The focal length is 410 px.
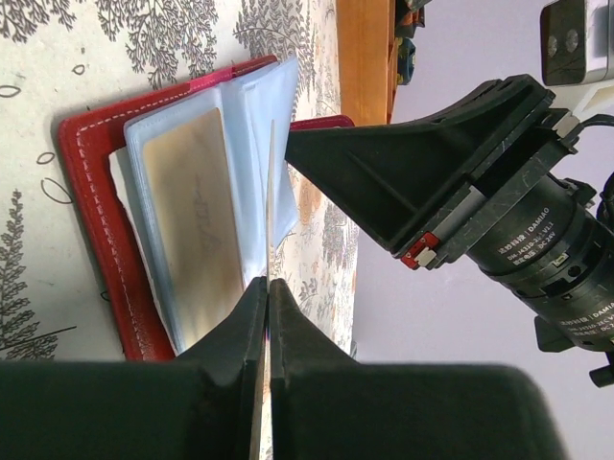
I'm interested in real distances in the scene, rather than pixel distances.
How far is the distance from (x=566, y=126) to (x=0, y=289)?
0.210 m

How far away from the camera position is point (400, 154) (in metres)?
0.206

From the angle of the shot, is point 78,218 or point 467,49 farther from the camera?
point 467,49

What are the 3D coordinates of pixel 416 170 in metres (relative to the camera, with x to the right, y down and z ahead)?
(0.053, -0.029, 0.206)

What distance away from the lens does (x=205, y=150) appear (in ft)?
0.479

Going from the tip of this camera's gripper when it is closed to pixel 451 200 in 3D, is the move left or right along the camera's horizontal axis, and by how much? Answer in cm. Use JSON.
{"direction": "right", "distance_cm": 8.1}

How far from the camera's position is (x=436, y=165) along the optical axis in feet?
0.669

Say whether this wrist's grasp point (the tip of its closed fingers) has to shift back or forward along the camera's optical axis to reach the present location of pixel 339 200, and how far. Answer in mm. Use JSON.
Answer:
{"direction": "forward", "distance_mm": 69}

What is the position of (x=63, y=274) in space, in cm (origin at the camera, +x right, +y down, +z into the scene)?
(-5.9, 1.1, 9.6)

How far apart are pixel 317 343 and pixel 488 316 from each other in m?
0.700

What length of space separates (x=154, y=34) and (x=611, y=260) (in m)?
0.229

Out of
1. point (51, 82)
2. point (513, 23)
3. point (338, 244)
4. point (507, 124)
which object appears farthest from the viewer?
point (513, 23)

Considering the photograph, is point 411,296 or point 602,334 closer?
point 602,334

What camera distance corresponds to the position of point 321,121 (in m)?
0.222

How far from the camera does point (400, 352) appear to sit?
742 millimetres

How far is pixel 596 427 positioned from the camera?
680mm

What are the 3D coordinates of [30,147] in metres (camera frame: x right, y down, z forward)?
(-0.060, -0.018, 0.085)

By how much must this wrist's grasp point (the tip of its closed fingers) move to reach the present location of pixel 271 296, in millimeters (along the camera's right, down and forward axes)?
(3, -1, -28)

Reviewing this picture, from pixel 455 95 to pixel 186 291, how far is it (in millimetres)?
689

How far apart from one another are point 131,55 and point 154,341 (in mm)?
87

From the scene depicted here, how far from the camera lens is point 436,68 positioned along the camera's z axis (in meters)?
0.719

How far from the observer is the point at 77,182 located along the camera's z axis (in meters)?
0.094

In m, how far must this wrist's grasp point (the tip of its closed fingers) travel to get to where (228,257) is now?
0.033

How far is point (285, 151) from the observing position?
0.701 ft

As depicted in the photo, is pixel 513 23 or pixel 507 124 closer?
pixel 507 124

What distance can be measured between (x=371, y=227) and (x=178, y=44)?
0.125m

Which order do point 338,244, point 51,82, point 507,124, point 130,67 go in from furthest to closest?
point 338,244
point 507,124
point 130,67
point 51,82
